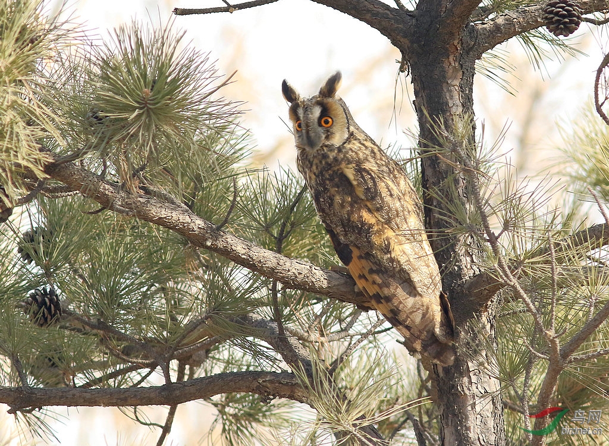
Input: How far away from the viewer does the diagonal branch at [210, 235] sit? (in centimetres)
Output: Approx. 87.9 centimetres
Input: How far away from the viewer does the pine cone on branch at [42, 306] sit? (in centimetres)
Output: Approx. 105.5 centimetres
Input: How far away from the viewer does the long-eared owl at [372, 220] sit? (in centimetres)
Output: Approx. 105.6 centimetres
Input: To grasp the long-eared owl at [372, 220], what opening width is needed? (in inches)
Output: Approx. 4.2 inches
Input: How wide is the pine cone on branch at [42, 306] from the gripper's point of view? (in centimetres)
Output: Approx. 4.4 centimetres
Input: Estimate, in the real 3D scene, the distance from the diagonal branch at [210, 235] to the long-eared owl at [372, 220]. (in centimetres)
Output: Approx. 24.2 centimetres
